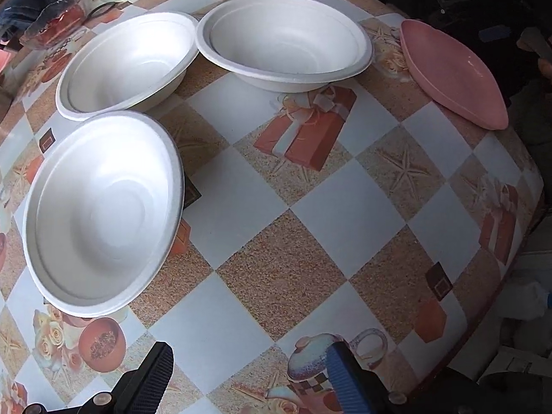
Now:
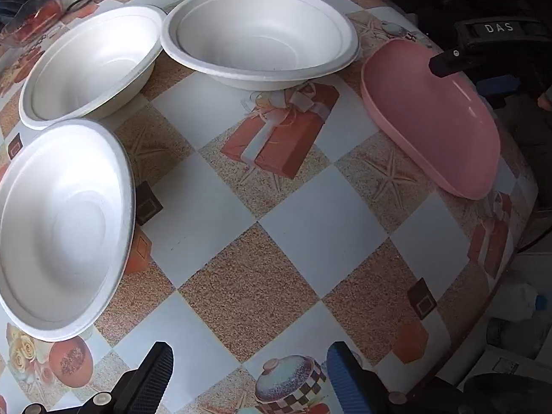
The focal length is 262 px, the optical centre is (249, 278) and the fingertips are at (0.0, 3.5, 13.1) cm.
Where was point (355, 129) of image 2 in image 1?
[372, 127]
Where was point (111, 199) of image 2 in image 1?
[150, 187]
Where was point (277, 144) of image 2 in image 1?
[304, 140]
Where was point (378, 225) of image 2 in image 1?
[396, 213]
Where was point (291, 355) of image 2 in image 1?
[322, 333]
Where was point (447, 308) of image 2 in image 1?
[462, 290]
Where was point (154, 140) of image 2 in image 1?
[191, 135]
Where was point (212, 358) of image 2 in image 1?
[245, 337]
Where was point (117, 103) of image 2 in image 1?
[157, 99]
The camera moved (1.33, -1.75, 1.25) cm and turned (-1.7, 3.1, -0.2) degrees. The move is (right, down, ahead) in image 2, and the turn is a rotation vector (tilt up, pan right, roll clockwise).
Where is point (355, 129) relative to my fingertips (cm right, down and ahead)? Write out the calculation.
In image 1: (372, 127)
Lens distortion: too large to triangulate
Estimated depth ≈ 15.9 cm
Right of the camera ≈ 7.8 cm
Down from the camera ≈ -10.9 cm
Offset = (right, down, depth) - fingertips = (7.8, -10.9, 15.9) - (0.0, 3.5, 13.1) = (7.8, -14.4, 2.8) cm
Between the fingers? no
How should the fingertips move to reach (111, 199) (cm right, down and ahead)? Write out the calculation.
In image 1: (150, 187)
Lens distortion: too large to triangulate
Estimated depth ≈ 15.8 cm
Right of the camera ≈ -9.6 cm
Down from the camera ≈ -5.5 cm
Offset = (right, down, depth) - fingertips = (-9.6, -5.5, 15.8) - (0.0, 3.5, 13.1) = (-9.6, -9.0, 2.7) cm
Between the fingers? no
